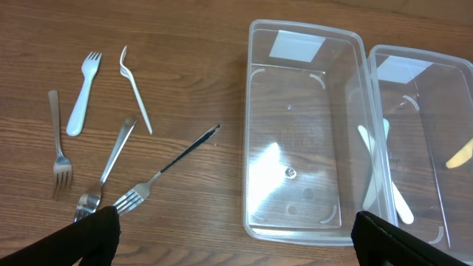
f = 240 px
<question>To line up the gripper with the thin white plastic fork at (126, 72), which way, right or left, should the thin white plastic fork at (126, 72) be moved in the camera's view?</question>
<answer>right</answer>
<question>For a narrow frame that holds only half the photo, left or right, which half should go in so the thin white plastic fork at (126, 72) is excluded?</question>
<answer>right</answer>
